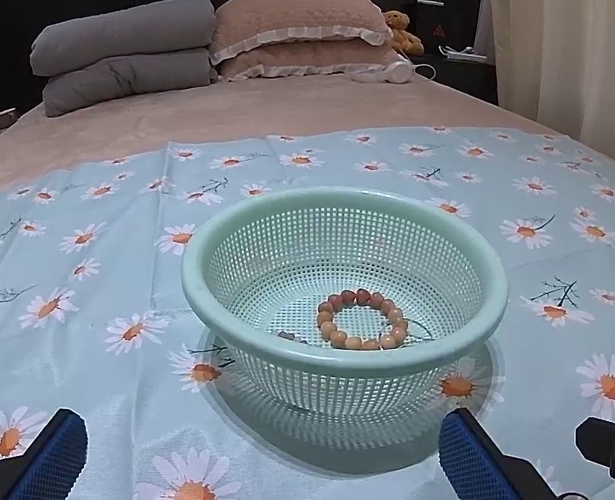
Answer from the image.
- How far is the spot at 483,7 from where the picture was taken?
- 180.6 centimetres.
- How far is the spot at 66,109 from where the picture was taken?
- 125.6 centimetres.
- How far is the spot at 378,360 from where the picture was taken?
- 19.4 centimetres.
